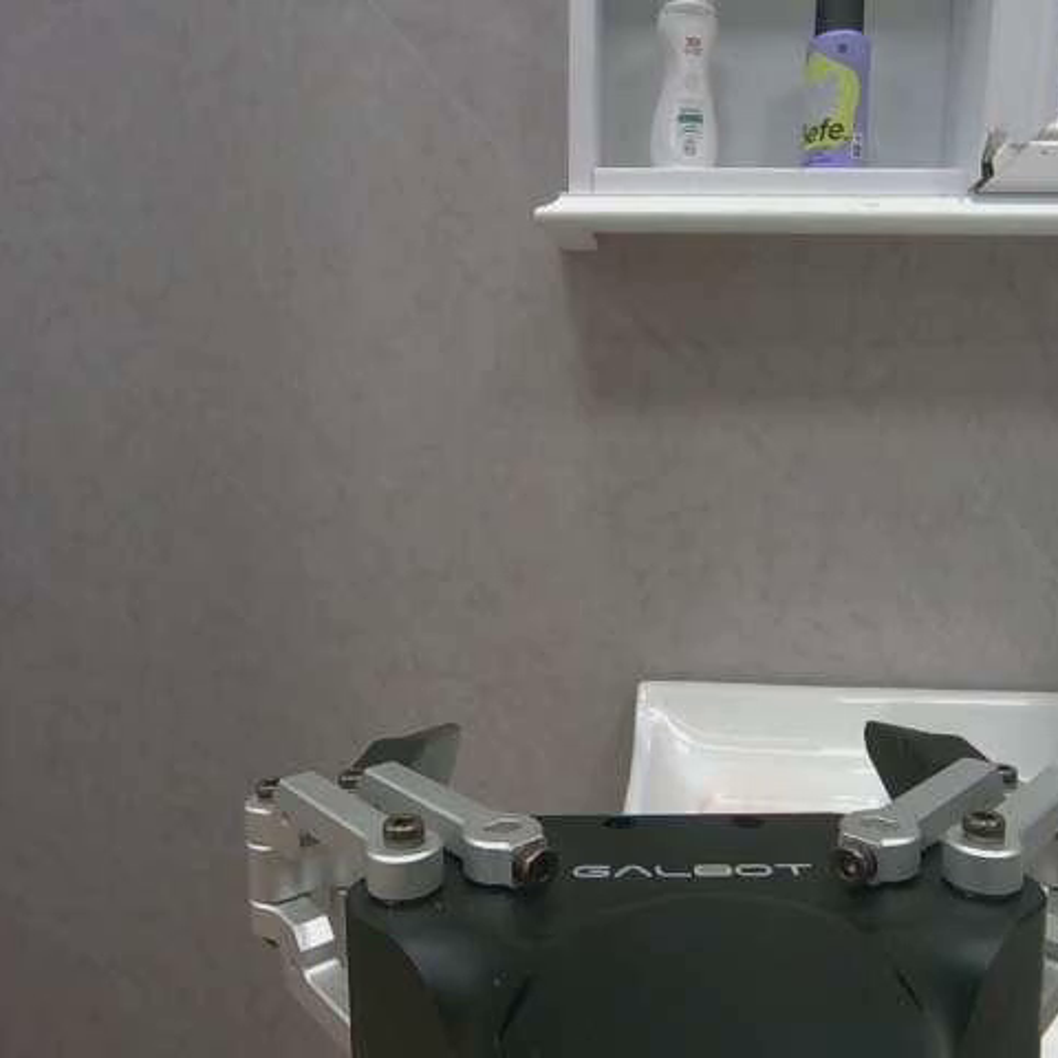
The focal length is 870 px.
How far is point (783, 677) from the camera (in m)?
0.77
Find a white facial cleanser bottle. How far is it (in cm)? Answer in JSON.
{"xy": [686, 122], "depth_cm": 61.4}
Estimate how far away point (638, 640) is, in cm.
77.3
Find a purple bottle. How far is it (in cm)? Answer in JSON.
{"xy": [838, 60], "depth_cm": 59.5}
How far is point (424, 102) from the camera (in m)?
0.70
